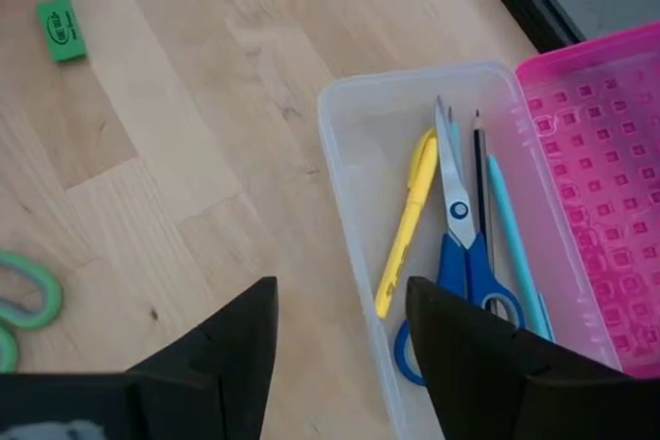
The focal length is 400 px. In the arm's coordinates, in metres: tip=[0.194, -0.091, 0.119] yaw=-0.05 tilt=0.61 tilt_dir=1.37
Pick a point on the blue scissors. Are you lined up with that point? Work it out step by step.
Blue scissors: at (463, 264)
Going straight down, the gripper lands at: (297, 307)
Offset right in the picture: about 0.101 m
Offset up in the picture: about 0.025 m
Picture right, in the arm's axes = (cos(yaw), sin(yaw)) = (cos(-0.05), sin(-0.05)) = (0.999, -0.050)
Picture up, in the arm's axes = (-sin(yaw), cos(yaw)) = (0.050, 0.999)
Move = offset right * picture right + offset up * picture up = 0.101 * (0.999, -0.050) + 0.025 * (0.050, 0.999) = (0.102, 0.020) m
Goal = tip + move = (0.194, -0.091) + (0.102, 0.020) = (0.296, -0.071) m
Distance to move = sqrt(0.102^2 + 0.020^2) = 0.104 m
Lined up (within 0.02 m)? 0.104 >= 0.02, so no
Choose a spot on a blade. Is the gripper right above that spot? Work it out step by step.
Blade: at (455, 192)
Going straight down, the gripper lands at: (297, 307)
Offset right in the picture: about 0.099 m
Offset up in the picture: about 0.071 m
Picture right, in the arm's axes = (cos(yaw), sin(yaw)) = (cos(-0.05), sin(-0.05)) = (0.999, -0.050)
Picture up, in the arm's axes = (-sin(yaw), cos(yaw)) = (0.050, 0.999)
Move = offset right * picture right + offset up * picture up = 0.099 * (0.999, -0.050) + 0.071 * (0.050, 0.999) = (0.102, 0.066) m
Goal = tip + move = (0.194, -0.091) + (0.102, 0.066) = (0.296, -0.025) m
Distance to move = sqrt(0.102^2 + 0.066^2) = 0.121 m
Lined up (within 0.02 m)? 0.121 >= 0.02, so no
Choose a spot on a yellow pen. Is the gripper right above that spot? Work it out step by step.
Yellow pen: at (425, 154)
Going straight down, the gripper lands at: (297, 307)
Offset right in the picture: about 0.082 m
Offset up in the picture: about 0.097 m
Picture right, in the arm's axes = (cos(yaw), sin(yaw)) = (cos(-0.05), sin(-0.05)) = (0.999, -0.050)
Picture up, in the arm's axes = (-sin(yaw), cos(yaw)) = (0.050, 0.999)
Move = offset right * picture right + offset up * picture up = 0.082 * (0.999, -0.050) + 0.097 * (0.050, 0.999) = (0.087, 0.093) m
Goal = tip + move = (0.194, -0.091) + (0.087, 0.093) = (0.281, 0.002) m
Distance to move = sqrt(0.087^2 + 0.093^2) = 0.127 m
Lined up (within 0.02 m)? 0.127 >= 0.02, so no
